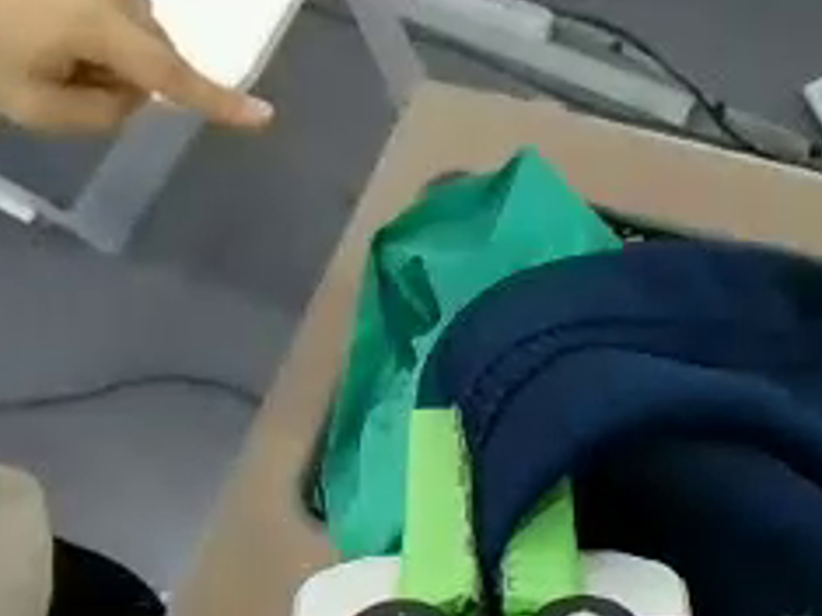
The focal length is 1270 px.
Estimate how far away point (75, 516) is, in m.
1.723
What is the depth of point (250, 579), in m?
0.752
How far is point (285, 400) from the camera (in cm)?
81.3
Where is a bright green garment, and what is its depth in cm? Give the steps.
Pixel: (477, 232)
Endpoints: (323, 478), (550, 167)
Apparent size = sqrt((550 - 323)^2 + (478 - 167)^2) = 385 px
Physical size ≈ 20.8 cm
Distance = focal length * physical size / apparent size = 1270 * 20.8 / 385 = 68.6 cm
